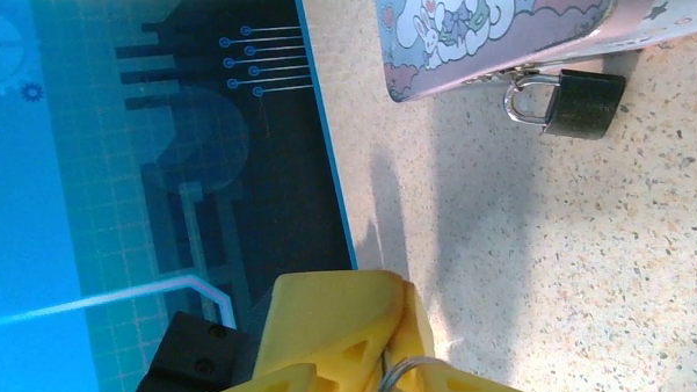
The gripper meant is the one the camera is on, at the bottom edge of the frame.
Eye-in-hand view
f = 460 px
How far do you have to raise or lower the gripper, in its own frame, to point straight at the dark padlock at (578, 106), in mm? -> It's 26 mm up in the gripper's frame.
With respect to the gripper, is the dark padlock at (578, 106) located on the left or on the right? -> Right, as far as I can tell.
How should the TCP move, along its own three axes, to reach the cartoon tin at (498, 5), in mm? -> Move 50 mm right, 69 mm up and 122 mm forward.
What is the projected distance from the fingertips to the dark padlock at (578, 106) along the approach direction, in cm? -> 14.4 cm forward.
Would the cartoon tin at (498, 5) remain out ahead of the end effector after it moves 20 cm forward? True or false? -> false
